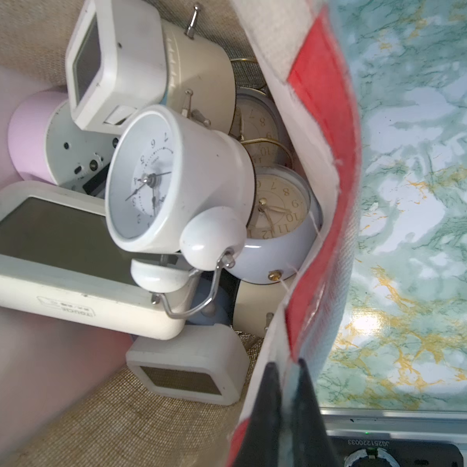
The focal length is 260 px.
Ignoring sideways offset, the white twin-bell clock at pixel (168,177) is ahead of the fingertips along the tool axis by 6.4 cm.
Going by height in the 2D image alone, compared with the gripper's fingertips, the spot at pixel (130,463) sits lower.
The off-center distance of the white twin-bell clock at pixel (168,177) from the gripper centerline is 5.1 cm to the left.
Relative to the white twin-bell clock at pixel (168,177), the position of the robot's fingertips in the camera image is lower.
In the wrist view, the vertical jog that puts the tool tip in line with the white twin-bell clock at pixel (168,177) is 5.2 cm up.
